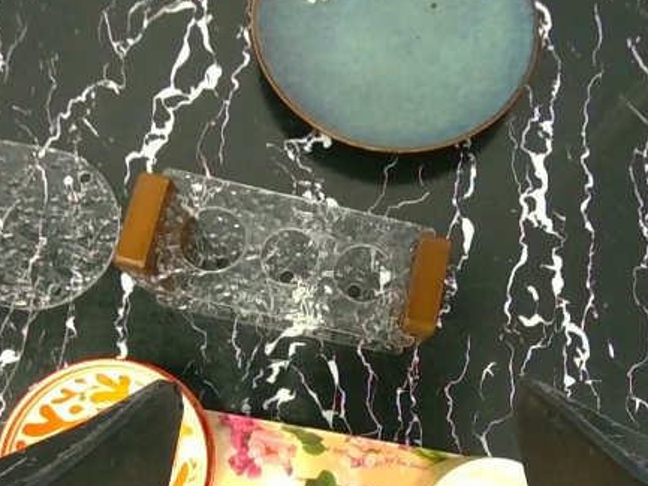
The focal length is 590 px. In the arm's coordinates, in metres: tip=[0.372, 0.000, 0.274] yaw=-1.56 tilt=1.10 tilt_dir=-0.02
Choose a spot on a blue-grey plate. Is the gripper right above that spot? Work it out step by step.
Blue-grey plate: pixel (401, 53)
Spot straight below the gripper: (335, 434)
Error right in the picture ≈ 0.050 m
Error up in the picture ≈ 0.284 m
Picture right, in the arm's axes = (cos(yaw), sin(yaw)) = (cos(-1.56), sin(-1.56)) = (0.011, -1.000)
Picture up, in the arm's axes = (-sin(yaw), cos(yaw)) = (1.000, 0.011)
Move = error right * picture right + error up * picture up = 0.050 * (0.011, -1.000) + 0.284 * (1.000, 0.011) = (0.285, -0.047) m
New position = tip + move = (0.372, 0.000) + (0.285, -0.047) = (0.657, -0.047) m
Distance to move = sqrt(0.285^2 + (-0.047)^2) = 0.289 m
Lined up (within 0.02 m)? 0.289 >= 0.02, so no
